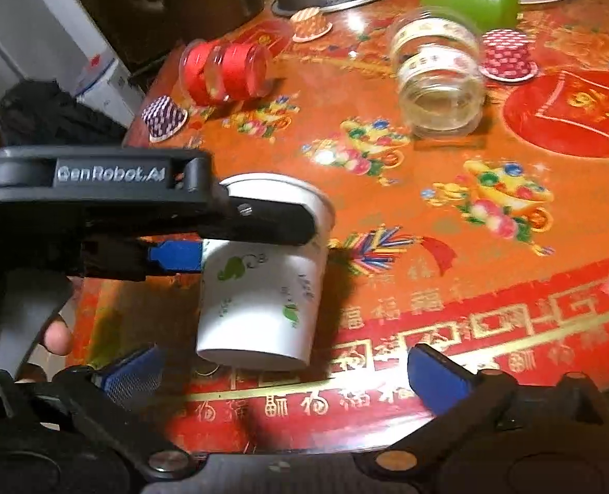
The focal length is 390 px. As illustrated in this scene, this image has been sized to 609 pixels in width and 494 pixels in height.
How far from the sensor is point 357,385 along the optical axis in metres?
0.18

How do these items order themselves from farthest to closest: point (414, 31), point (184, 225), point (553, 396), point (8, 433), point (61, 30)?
point (61, 30) > point (414, 31) > point (184, 225) > point (553, 396) > point (8, 433)

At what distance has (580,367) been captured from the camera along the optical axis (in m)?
0.14

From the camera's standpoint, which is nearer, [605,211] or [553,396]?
[553,396]

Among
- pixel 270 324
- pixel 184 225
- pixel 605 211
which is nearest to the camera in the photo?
pixel 184 225

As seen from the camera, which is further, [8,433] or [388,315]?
[388,315]

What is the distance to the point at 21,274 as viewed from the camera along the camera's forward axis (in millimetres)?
131

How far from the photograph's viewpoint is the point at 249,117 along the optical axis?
35.2 centimetres

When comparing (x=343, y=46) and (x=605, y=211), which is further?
(x=343, y=46)

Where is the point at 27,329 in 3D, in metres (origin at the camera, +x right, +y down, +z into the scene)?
(-0.112, 0.033, 0.126)

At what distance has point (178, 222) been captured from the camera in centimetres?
13.0

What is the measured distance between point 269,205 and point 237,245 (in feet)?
0.09

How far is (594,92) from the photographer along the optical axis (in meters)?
0.23

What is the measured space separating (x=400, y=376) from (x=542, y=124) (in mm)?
199

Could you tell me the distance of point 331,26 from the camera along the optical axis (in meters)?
0.42

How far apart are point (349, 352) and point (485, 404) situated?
0.387ft

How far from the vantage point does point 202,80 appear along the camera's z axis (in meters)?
0.33

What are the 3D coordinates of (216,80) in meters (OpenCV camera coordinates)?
(-0.080, -0.156, 0.331)

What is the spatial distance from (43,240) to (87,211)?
36 millimetres

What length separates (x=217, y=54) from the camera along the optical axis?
32.4cm

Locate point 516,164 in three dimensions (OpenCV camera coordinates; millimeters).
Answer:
(135, -53, 216)

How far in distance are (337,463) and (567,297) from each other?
0.537ft

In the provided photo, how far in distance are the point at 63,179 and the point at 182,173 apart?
3.8 cm
